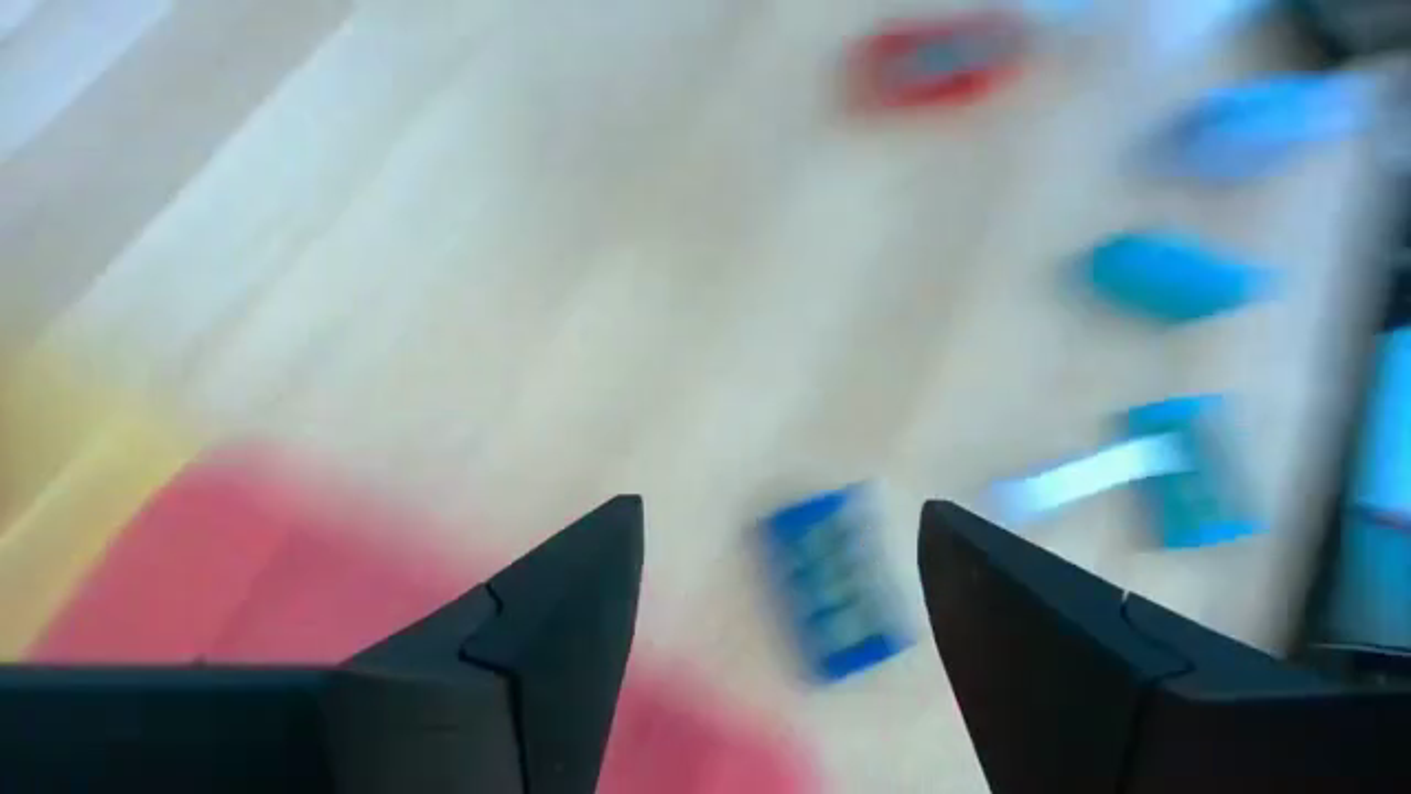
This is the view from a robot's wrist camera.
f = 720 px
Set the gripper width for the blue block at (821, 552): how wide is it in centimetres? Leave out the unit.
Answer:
4.0
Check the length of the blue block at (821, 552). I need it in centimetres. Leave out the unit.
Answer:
6.5
